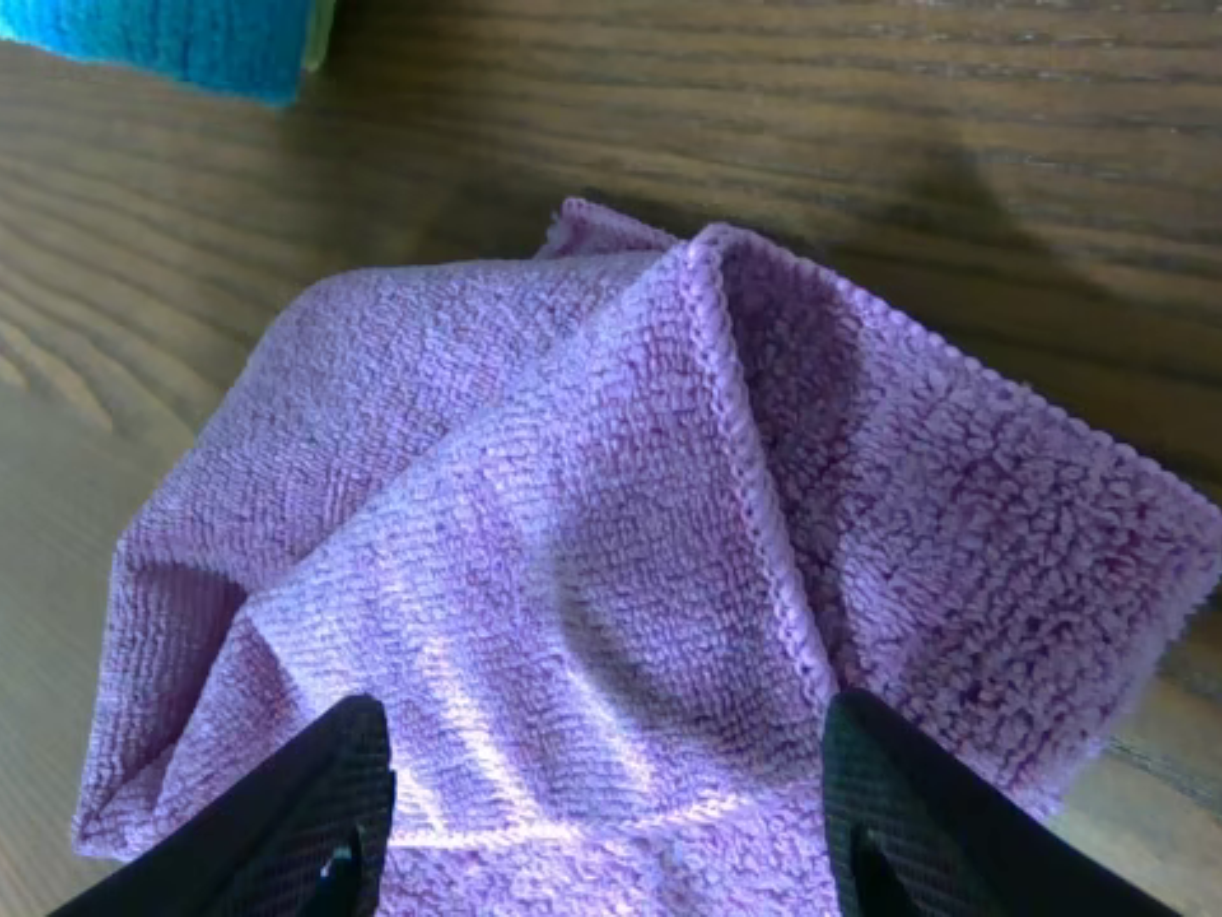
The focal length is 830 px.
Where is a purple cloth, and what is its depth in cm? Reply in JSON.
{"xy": [604, 495], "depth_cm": 10.9}
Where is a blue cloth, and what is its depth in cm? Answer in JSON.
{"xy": [225, 47], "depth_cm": 17.9}
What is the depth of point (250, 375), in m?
0.162
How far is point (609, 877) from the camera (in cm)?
12.6
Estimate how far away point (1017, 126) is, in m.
0.125
